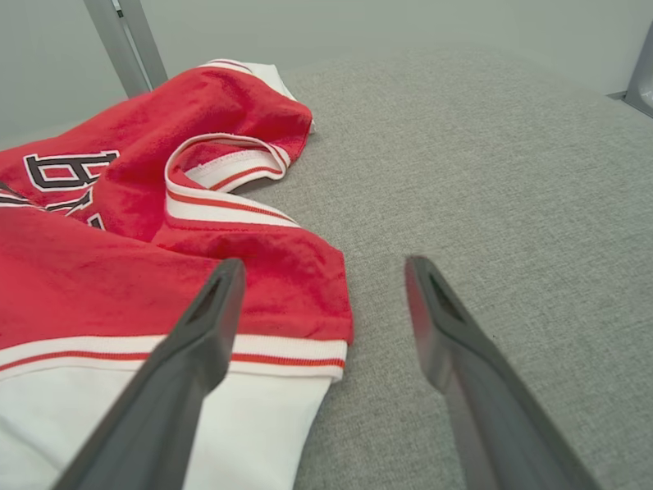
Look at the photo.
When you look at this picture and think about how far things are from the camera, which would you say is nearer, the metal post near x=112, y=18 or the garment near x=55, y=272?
garment
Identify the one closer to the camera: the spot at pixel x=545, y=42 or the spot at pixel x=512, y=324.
spot at pixel x=512, y=324
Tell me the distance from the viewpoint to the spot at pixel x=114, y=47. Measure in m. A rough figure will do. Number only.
0.61
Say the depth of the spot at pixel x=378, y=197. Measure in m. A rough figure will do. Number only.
0.24
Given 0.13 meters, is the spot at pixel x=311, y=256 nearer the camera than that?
no
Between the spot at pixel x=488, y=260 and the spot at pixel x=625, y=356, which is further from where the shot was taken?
spot at pixel x=488, y=260
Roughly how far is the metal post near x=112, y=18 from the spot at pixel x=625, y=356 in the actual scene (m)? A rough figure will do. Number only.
0.72
